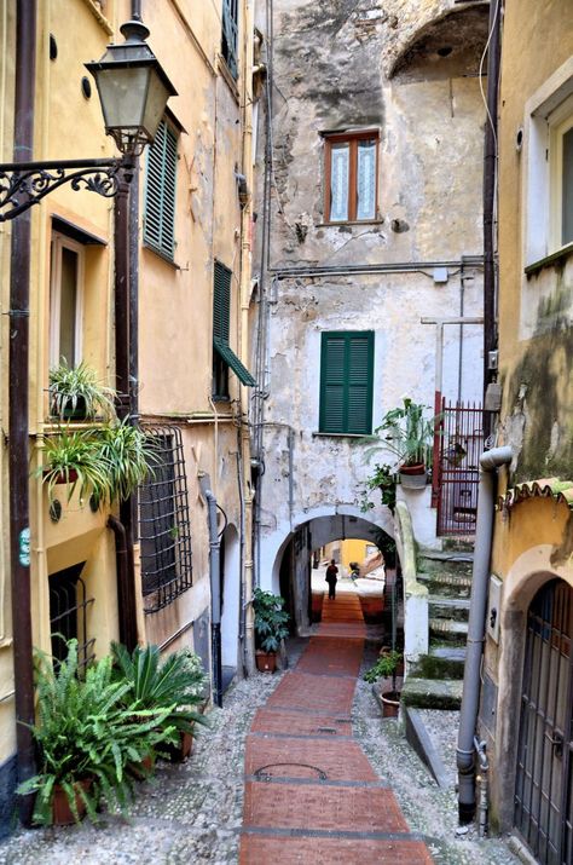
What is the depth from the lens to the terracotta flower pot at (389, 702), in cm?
928.1
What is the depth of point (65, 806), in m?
4.676
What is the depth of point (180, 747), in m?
6.172
